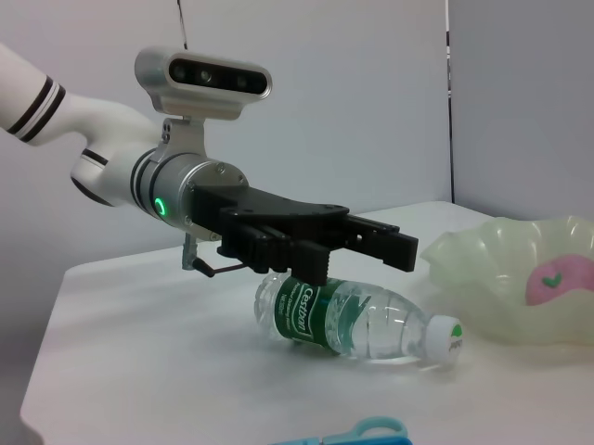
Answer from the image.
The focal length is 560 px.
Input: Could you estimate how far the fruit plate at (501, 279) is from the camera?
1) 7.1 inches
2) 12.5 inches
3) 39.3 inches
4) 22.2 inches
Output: 4
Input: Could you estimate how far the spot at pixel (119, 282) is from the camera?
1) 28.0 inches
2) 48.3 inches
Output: 1
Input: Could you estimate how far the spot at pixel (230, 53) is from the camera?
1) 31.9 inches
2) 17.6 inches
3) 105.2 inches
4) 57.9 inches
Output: 1
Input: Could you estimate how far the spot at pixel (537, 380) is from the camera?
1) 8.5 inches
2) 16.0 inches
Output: 2
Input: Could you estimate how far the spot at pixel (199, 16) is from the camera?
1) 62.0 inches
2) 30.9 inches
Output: 2
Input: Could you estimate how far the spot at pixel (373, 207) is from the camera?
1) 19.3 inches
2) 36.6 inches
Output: 2
